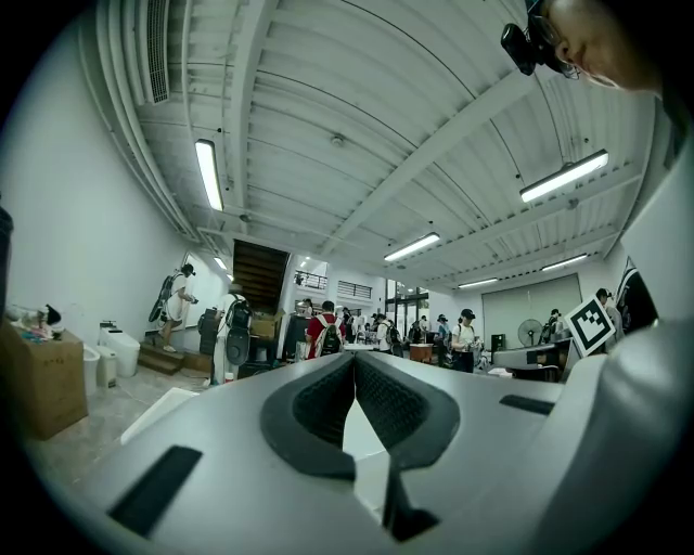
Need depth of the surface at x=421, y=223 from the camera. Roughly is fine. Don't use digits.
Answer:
Two hundred forty-five centimetres
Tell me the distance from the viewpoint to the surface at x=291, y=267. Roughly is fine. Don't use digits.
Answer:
Three hundred fifty-four centimetres
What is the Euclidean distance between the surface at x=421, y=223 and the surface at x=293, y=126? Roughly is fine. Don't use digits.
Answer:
Two hundred nineteen centimetres
